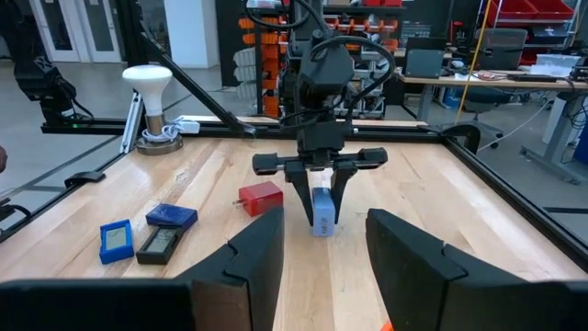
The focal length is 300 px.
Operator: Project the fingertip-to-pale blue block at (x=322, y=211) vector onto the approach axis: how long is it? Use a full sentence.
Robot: Moving straight along its axis, the tool tip reaches the level of the pale blue block at (x=322, y=211) after 247 millimeters.
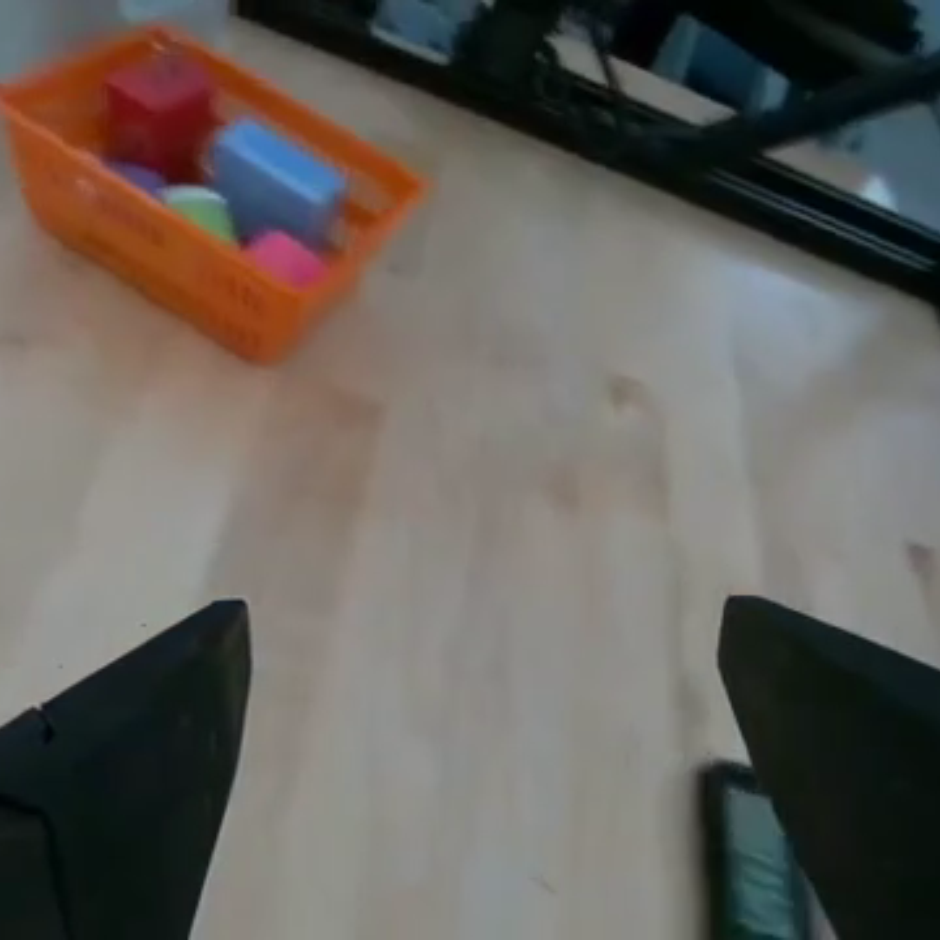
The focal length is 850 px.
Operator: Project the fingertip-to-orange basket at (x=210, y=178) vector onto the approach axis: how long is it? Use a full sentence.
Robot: Moving straight along its axis, the tool tip reaches the level of the orange basket after 331 millimeters.
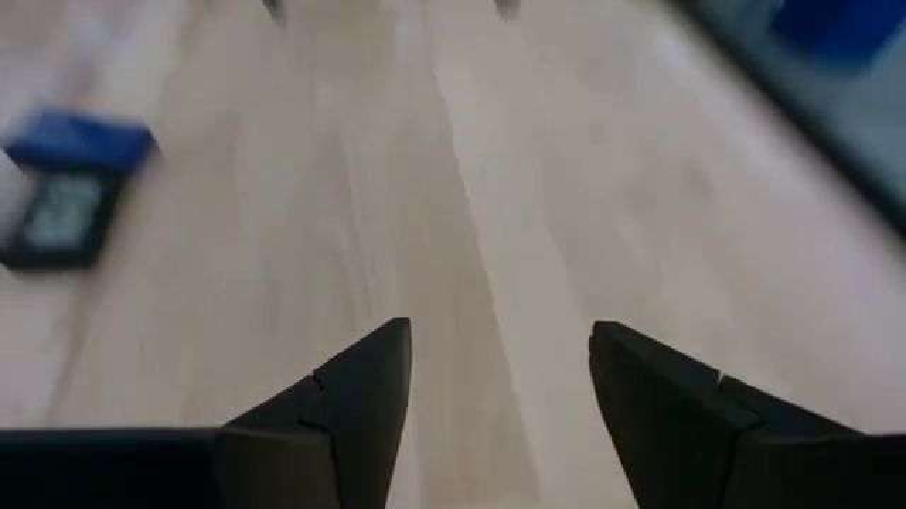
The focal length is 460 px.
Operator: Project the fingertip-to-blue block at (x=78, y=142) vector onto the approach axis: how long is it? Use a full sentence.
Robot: Moving straight along its axis, the tool tip reaches the level of the blue block at (x=78, y=142) after 157 millimeters.
